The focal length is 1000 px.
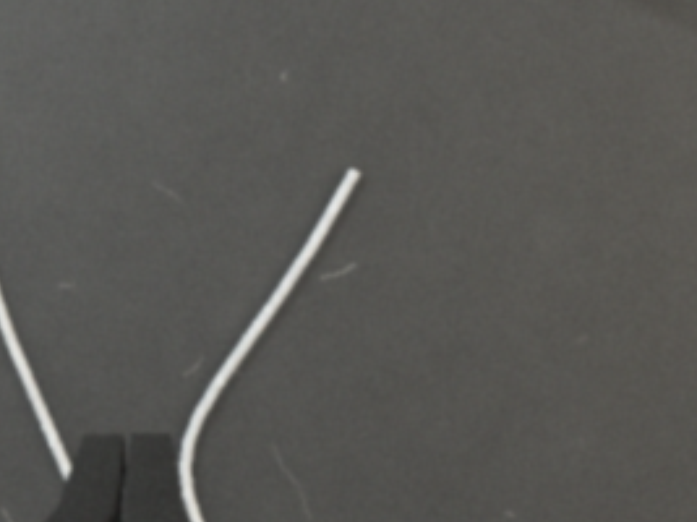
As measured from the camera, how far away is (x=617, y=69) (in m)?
0.356

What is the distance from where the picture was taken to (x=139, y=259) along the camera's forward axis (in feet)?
1.162

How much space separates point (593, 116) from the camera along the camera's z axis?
1.170 ft

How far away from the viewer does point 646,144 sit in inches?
14.09

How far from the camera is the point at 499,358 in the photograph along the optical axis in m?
0.361

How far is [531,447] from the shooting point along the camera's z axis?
1.190 feet

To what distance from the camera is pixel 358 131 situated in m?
0.354
